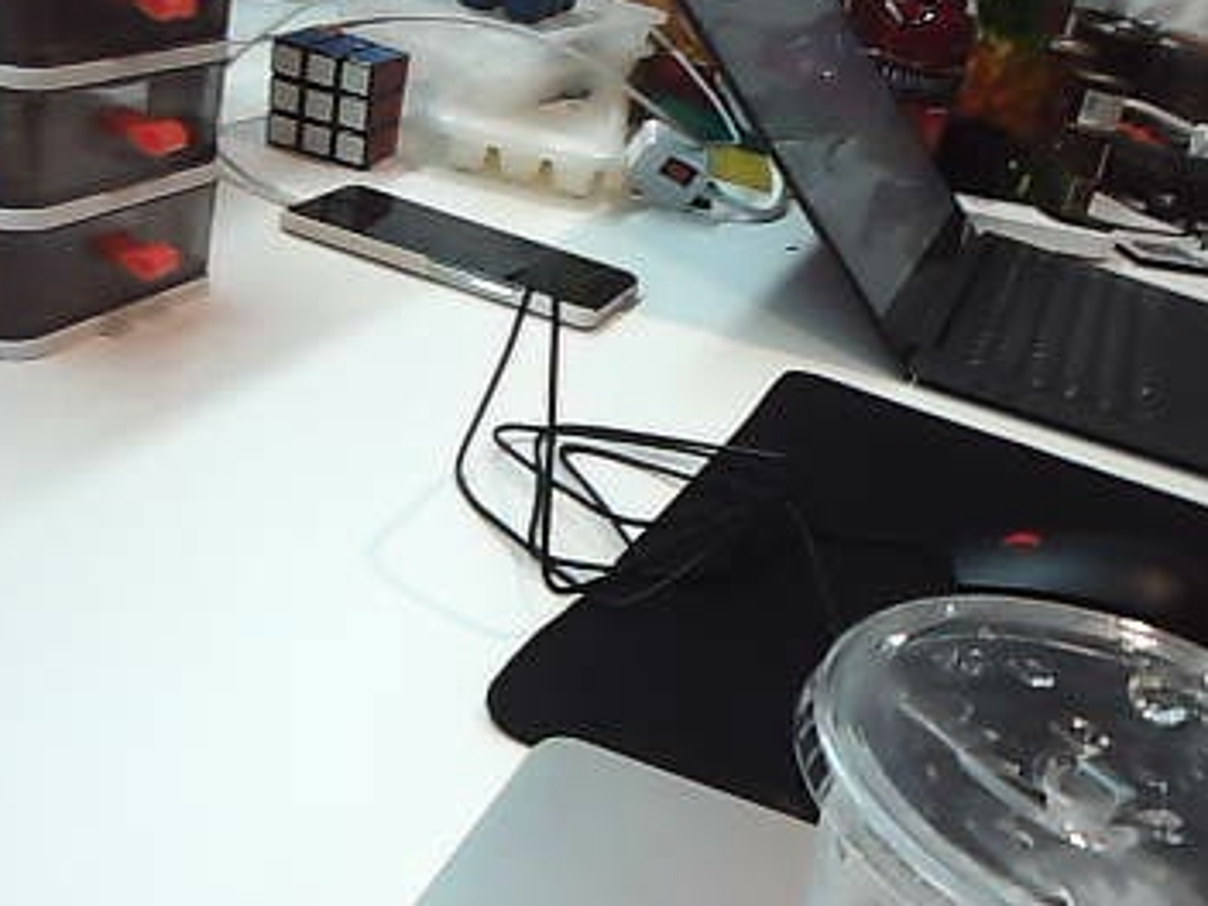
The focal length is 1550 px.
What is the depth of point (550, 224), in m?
0.856
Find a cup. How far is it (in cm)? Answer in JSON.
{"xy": [1117, 890], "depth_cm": 20.0}
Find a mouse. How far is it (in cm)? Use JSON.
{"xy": [1055, 564], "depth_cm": 56.8}
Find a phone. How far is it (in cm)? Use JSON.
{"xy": [362, 221], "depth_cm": 75.8}
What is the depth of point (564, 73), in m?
0.952
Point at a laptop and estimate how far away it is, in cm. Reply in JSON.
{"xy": [1010, 324], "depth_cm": 86.0}
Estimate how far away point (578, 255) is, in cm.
79.0
